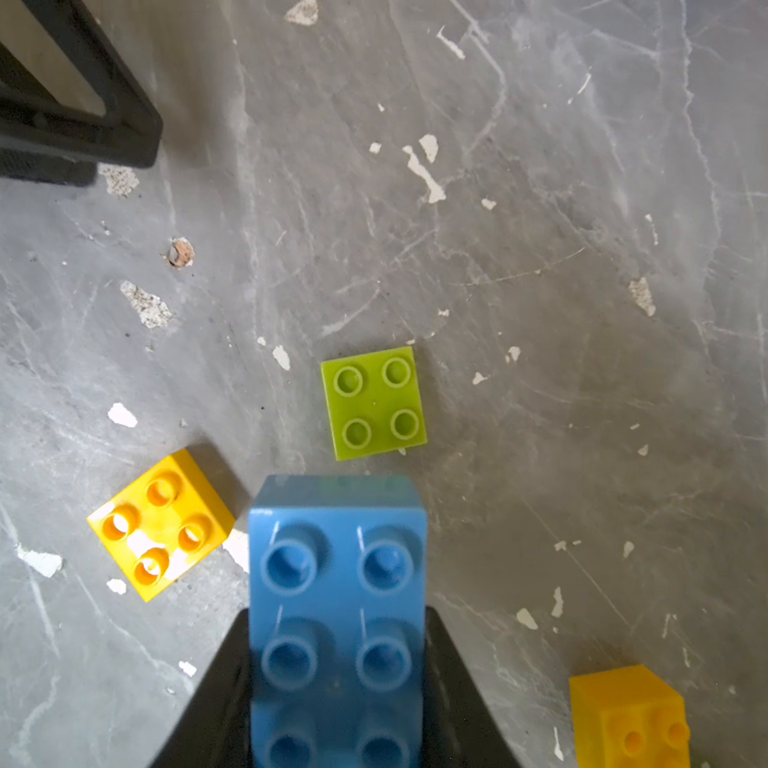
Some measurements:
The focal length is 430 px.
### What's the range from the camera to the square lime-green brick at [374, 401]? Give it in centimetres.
around 14.4 centimetres

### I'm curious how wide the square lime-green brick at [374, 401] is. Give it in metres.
around 0.032 metres

